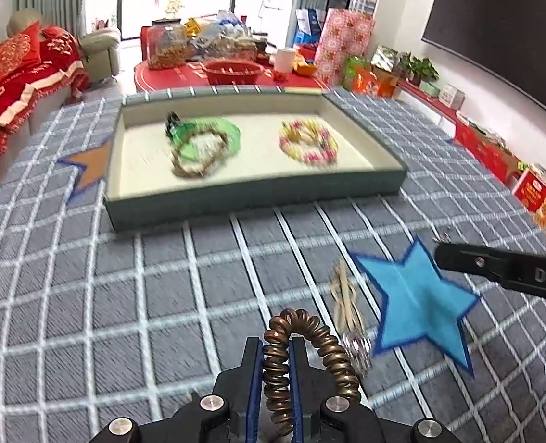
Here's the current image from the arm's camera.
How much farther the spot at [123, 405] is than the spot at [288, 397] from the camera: 28 millimeters.
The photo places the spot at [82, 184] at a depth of 262 millimeters.
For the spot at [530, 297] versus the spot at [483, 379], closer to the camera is the spot at [483, 379].
